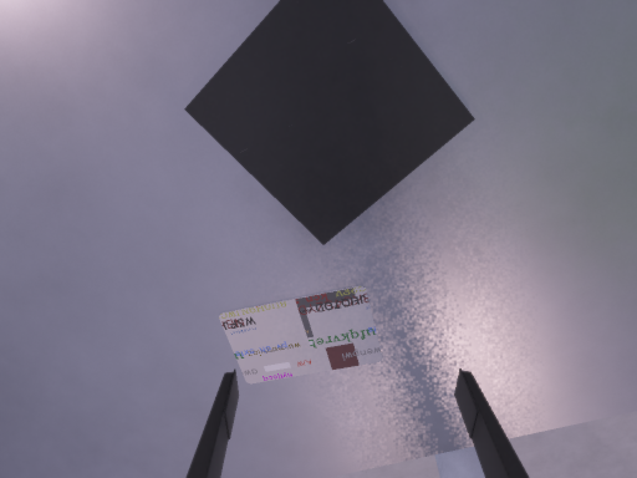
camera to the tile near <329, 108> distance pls 18.5 cm.
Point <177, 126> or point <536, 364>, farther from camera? Point <536, 364>.
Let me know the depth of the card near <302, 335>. 24.4 cm.
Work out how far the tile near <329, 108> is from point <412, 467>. 135.9 cm.
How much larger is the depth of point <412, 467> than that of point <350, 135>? 109.0 cm.
